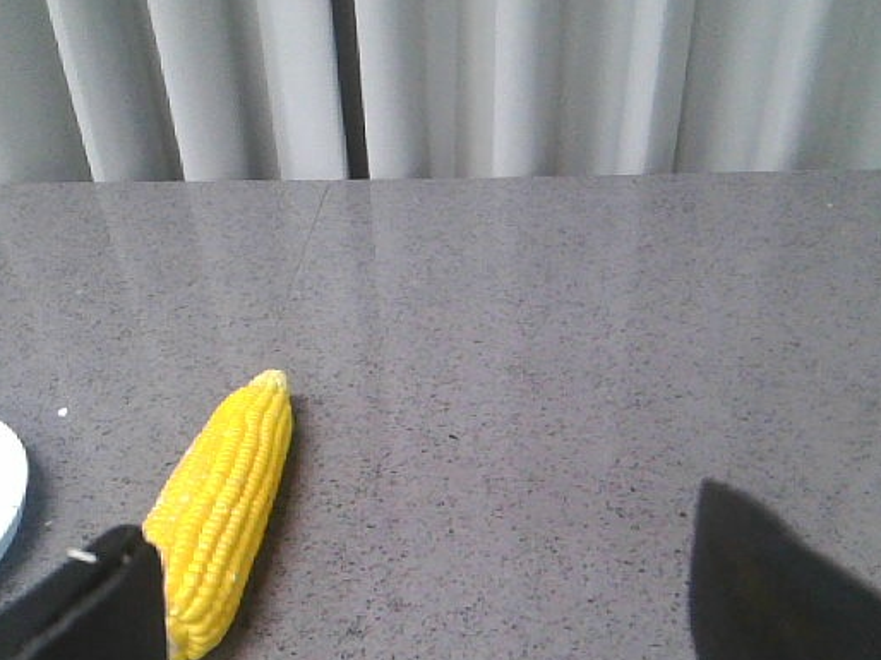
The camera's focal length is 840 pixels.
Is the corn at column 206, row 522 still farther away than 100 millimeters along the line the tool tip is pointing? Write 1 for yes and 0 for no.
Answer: 1
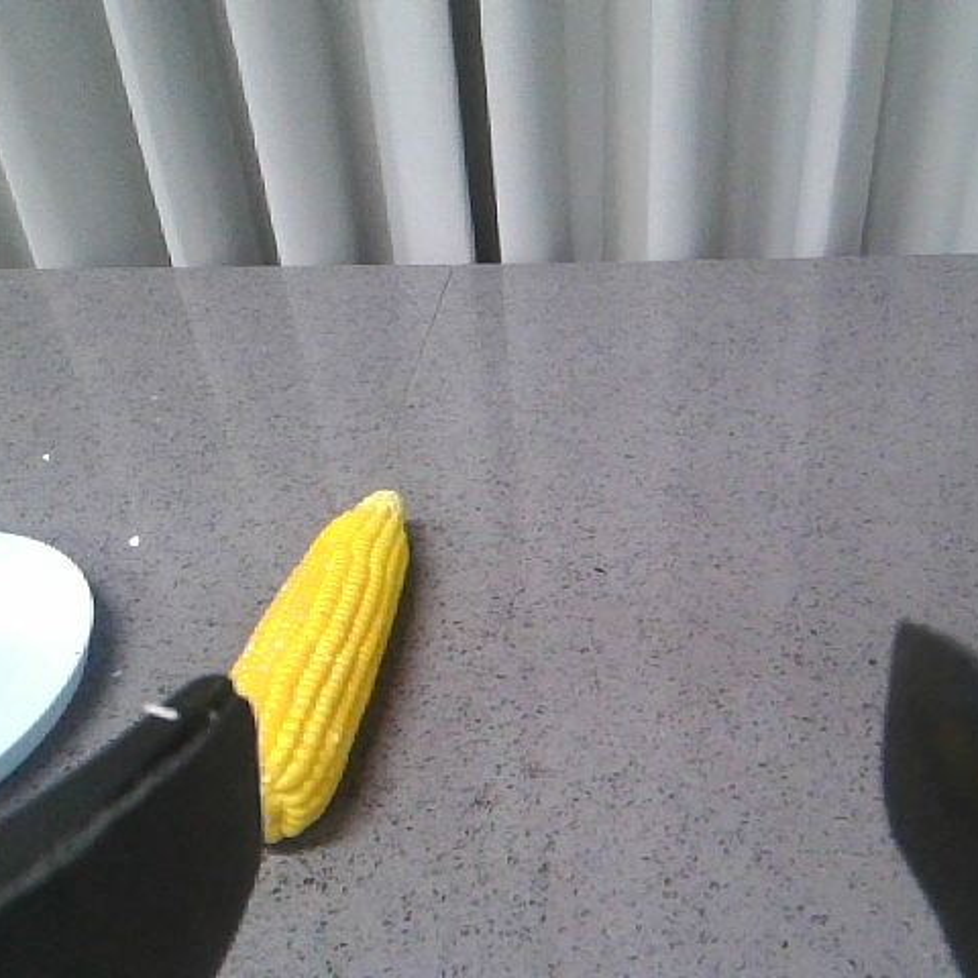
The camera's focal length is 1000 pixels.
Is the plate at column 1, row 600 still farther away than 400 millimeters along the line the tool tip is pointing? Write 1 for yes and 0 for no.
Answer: 0
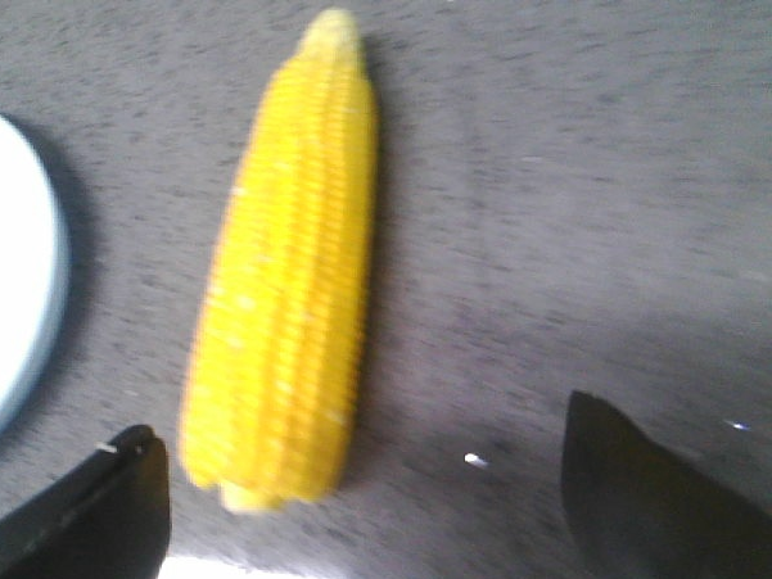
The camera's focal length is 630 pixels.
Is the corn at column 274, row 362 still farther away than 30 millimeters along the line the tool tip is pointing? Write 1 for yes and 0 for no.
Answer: 1
